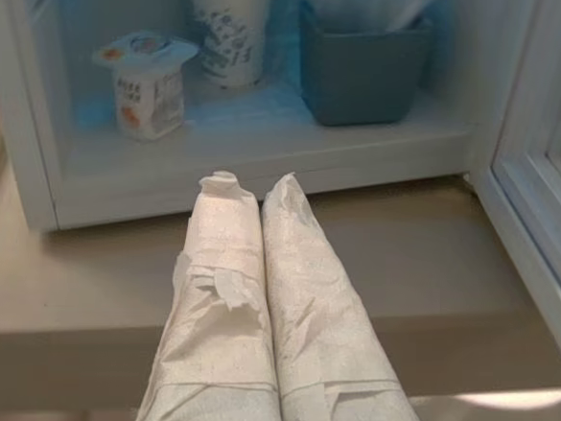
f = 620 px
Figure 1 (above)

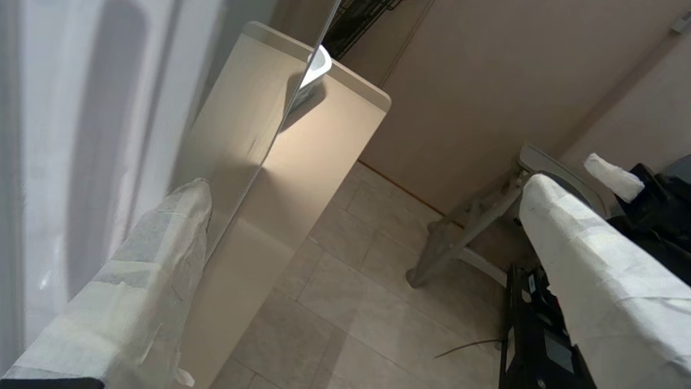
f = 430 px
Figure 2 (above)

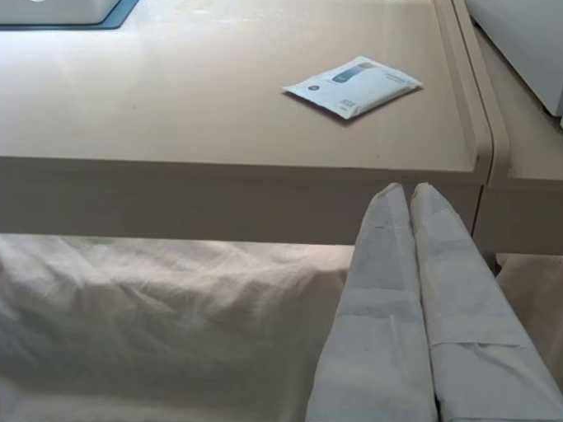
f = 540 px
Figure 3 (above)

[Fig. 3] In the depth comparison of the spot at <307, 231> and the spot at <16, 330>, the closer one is the spot at <307, 231>.
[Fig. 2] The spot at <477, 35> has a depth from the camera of 168.9 cm.
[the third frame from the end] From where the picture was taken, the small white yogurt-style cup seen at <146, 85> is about 44.6 cm away.
